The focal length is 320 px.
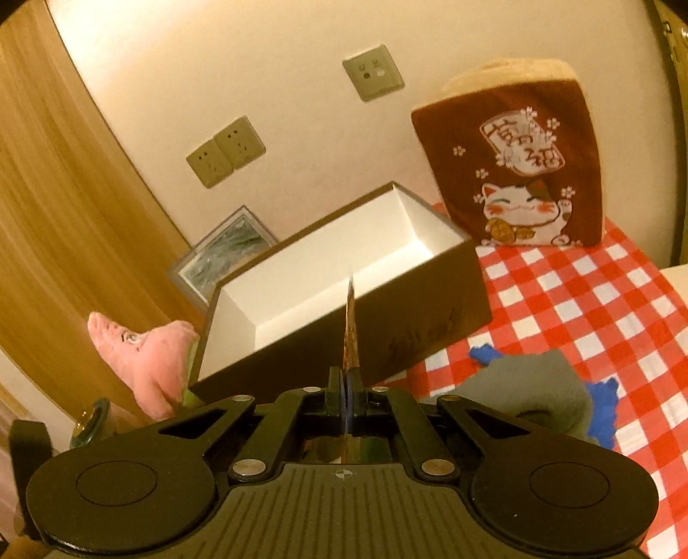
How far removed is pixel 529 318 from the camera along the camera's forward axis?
32.0cm

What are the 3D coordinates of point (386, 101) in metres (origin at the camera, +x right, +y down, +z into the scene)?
(0.078, -0.359, 0.508)

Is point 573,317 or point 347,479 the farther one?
point 573,317

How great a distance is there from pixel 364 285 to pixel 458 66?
0.44 meters

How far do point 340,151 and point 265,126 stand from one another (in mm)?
158

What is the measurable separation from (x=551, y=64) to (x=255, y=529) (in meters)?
0.49

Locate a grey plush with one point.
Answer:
(542, 391)

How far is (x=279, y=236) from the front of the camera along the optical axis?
70.8 cm

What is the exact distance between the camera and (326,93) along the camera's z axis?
1.667ft

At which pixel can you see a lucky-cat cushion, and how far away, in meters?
[516, 172], 0.334 meters

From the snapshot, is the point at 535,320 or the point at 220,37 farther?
the point at 220,37

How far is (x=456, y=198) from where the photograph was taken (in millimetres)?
418

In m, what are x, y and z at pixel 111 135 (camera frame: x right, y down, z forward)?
(-0.552, -0.384, 0.541)

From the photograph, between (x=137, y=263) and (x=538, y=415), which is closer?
(x=538, y=415)

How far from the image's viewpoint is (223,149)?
584 mm

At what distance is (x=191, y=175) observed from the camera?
2.054 ft

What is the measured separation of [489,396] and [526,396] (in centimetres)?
3.3

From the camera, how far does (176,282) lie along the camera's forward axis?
1.840ft

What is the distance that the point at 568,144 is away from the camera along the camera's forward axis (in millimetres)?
264

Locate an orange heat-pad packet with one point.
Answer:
[351,331]
